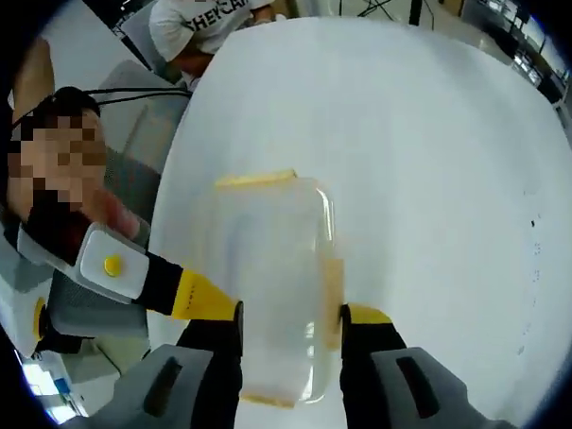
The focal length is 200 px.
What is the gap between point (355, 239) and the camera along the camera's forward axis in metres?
0.186

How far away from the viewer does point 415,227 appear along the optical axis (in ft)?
0.571

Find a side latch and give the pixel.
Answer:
[333, 290]

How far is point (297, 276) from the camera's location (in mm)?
191

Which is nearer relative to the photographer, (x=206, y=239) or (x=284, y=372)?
(x=284, y=372)

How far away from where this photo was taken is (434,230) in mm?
168

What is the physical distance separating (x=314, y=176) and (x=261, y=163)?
65 millimetres

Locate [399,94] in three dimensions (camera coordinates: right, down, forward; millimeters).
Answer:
(158, -168, 211)

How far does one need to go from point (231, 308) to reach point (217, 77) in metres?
0.388

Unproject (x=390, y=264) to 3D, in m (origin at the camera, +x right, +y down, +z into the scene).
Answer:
(0.102, 0.048, 0.173)

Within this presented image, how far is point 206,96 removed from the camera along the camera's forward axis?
29.1 centimetres

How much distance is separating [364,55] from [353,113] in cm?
15.6

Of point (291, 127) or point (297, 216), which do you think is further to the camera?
point (291, 127)

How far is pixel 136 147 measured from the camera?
26.2 centimetres

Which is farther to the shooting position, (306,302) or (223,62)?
(223,62)

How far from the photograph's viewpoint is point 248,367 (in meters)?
0.178

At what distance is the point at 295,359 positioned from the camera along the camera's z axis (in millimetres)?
170

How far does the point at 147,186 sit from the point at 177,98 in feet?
0.578

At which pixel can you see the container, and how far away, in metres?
(275, 290), 0.192 metres
